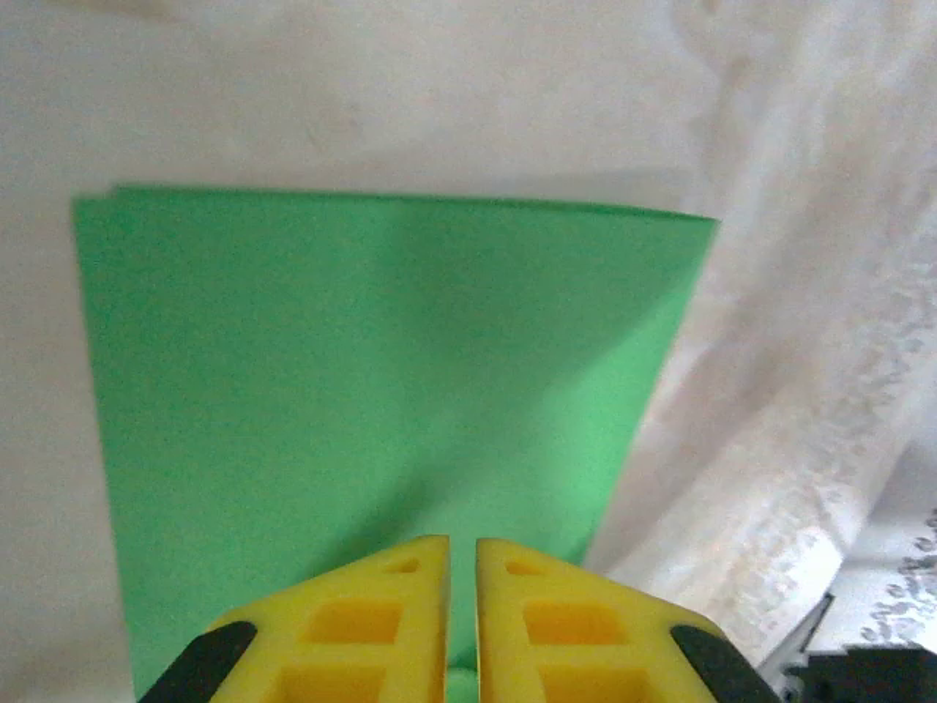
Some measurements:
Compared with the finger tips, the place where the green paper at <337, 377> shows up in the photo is higher.
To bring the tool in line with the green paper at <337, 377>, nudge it left.
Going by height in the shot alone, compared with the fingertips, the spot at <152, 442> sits higher.
